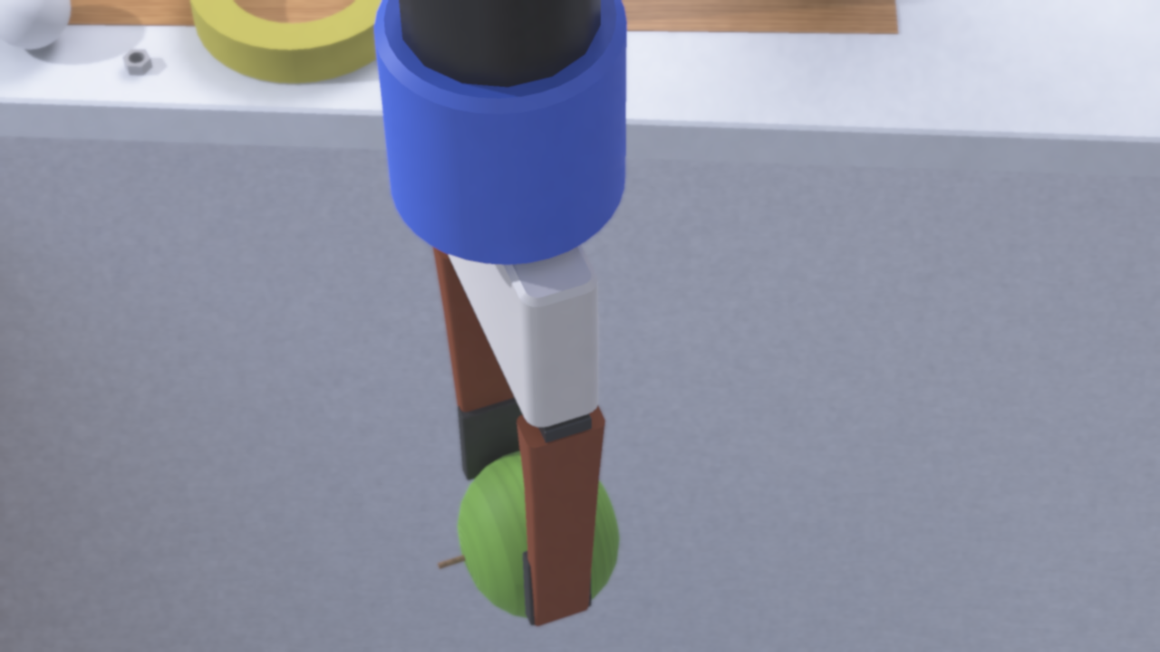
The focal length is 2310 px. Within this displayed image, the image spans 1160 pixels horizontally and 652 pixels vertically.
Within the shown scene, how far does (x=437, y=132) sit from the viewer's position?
0.646m

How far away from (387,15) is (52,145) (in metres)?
1.883

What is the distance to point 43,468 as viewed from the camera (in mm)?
2193

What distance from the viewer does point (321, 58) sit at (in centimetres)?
117.2

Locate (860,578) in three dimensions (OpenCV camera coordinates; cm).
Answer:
(25.5, 23.0, 210.3)

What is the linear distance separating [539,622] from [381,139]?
0.421 metres

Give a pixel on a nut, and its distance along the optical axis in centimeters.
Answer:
[137, 57], 119.4 centimeters

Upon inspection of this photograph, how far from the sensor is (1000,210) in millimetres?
2390

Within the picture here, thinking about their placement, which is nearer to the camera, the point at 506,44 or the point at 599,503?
the point at 506,44

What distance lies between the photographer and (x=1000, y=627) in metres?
2.068

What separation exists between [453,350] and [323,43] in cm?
38.9

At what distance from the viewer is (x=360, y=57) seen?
1.183 meters

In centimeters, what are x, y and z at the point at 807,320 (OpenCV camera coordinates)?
(22.6, -0.6, 229.9)

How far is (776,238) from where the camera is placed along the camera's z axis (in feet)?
7.771

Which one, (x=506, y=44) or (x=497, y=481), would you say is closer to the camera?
(x=506, y=44)

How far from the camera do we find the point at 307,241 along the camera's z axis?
2.374 m

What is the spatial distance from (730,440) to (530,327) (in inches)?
60.24

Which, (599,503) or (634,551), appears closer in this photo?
(599,503)
